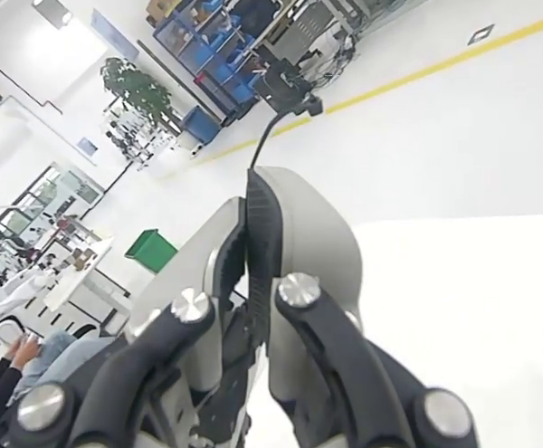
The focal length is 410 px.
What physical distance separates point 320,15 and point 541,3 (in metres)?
2.294

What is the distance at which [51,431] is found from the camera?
2.63 inches

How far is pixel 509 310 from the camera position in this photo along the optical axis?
0.410 m

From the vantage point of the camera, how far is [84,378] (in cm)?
7.6

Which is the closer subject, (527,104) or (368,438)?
(368,438)

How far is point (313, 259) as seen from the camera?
9.6cm

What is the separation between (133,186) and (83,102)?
172.7 centimetres

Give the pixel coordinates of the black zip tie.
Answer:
[263, 144]

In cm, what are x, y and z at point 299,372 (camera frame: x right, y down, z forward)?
(0.5, 3.1, 8.7)

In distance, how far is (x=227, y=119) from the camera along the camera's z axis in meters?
5.192

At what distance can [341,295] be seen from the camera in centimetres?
9.5

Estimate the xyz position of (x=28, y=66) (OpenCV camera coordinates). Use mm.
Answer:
(-4020, -2605, 6157)

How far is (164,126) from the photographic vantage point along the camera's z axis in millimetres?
5648

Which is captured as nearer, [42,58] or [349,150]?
[349,150]

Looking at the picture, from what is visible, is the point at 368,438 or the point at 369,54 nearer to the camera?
the point at 368,438

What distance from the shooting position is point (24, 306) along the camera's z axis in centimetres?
278.0

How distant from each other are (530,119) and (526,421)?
5.232ft

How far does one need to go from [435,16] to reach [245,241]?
338.4cm
